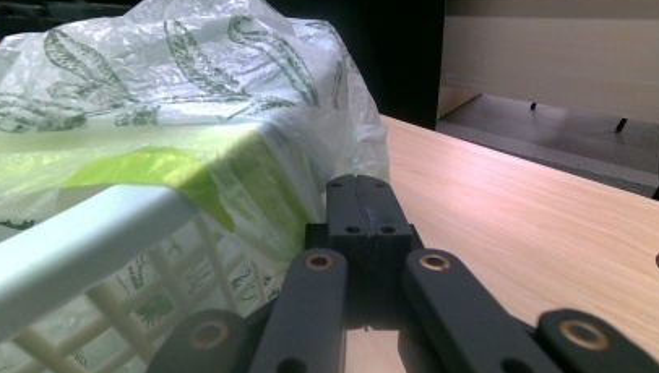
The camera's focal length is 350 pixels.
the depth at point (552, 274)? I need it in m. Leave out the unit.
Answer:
0.33
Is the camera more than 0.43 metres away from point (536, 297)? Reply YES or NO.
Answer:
NO
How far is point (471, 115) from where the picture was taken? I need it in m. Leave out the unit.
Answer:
2.00
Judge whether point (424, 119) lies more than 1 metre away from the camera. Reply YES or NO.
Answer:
YES
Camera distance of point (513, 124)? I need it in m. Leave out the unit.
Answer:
1.84
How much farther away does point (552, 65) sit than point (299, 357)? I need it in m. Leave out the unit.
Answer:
1.33
